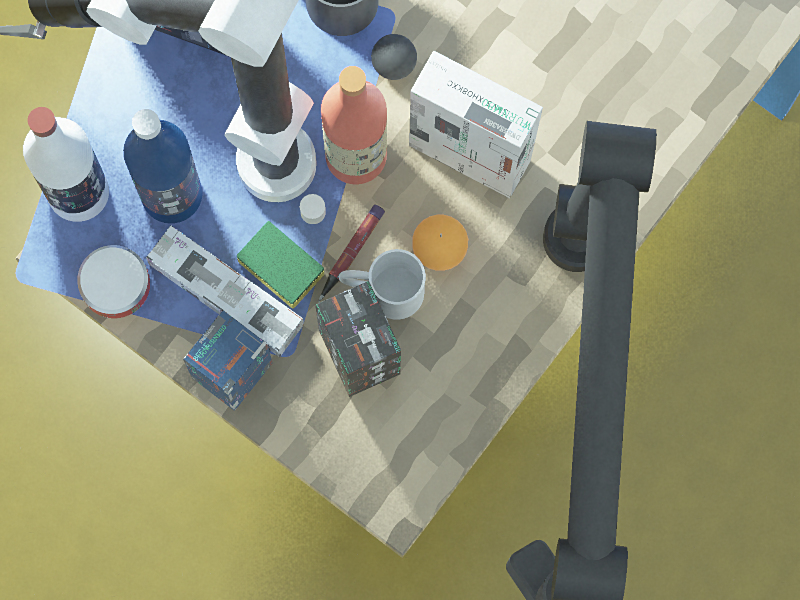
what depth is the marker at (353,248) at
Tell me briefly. The depth of the marker at (353,248) is 8.9 feet.
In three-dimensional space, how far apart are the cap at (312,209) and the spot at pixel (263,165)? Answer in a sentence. The cap at (312,209) and the spot at pixel (263,165) are 0.3 feet apart.
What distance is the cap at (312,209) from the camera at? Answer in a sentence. The distance from the camera to the cap at (312,209) is 8.9 feet.
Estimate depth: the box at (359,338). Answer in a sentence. From the viewpoint of this photo, the box at (359,338) is 8.3 feet away.
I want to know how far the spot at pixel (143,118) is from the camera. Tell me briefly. The spot at pixel (143,118) sits 8.0 feet from the camera.
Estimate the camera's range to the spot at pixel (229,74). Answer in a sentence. Looking through the camera, the spot at pixel (229,74) is about 9.1 feet away.
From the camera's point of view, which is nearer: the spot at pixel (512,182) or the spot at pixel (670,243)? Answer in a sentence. Of the spot at pixel (512,182) and the spot at pixel (670,243), the one in front from the camera's view is the spot at pixel (512,182).
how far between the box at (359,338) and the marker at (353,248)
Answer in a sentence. The 3D distance between the box at (359,338) and the marker at (353,248) comes to 0.6 feet.
